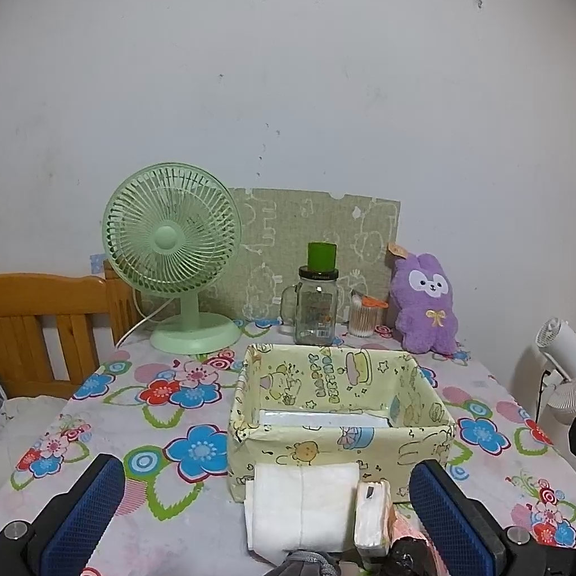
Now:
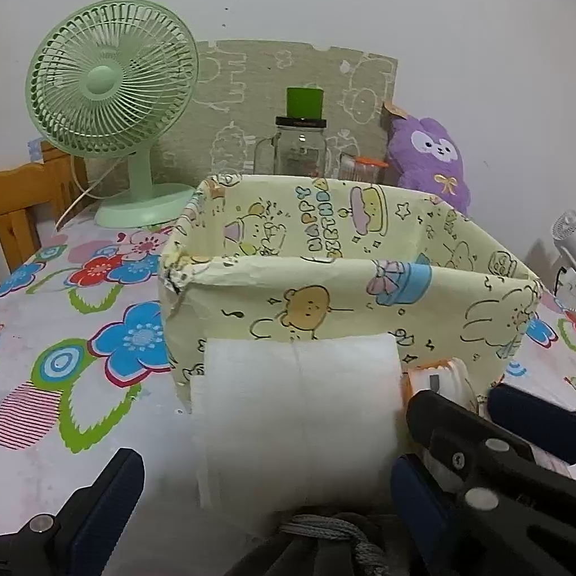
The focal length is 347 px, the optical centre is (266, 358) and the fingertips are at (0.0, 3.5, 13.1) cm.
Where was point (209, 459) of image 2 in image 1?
[253, 528]
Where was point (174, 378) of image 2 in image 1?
[228, 481]
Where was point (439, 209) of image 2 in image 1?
[408, 365]
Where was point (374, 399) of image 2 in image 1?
[341, 498]
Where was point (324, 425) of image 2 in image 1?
[312, 509]
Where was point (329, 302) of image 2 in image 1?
[318, 448]
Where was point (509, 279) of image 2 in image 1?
[429, 428]
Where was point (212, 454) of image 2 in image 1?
[254, 525]
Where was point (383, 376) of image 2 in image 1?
[347, 486]
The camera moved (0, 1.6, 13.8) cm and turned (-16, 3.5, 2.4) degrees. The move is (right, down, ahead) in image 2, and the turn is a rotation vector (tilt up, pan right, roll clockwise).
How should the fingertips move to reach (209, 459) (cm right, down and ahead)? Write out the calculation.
Match in image 1: (253, 528)
Lens distortion: too large to triangulate
Depth ≈ 11.6 cm
Right of the camera ≈ -2.0 cm
Down from the camera ≈ 3.5 cm
Offset = (right, down, depth) - fingertips = (-2.0, 3.5, 11.6) - (0.0, 3.5, 13.1) = (-2.0, 0.0, -1.5) cm
Between the fingers? yes
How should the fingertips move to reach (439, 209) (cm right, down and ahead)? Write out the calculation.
Match in image 1: (408, 365)
Lens distortion: too large to triangulate
Depth ≈ 23.6 cm
Right of the camera ≈ 14.0 cm
Down from the camera ≈ -12.0 cm
Offset = (right, down, depth) - fingertips = (14.0, -12.0, 23.6) - (0.0, 3.5, 13.1) = (14.0, -15.5, 10.5) cm
Between the fingers? no
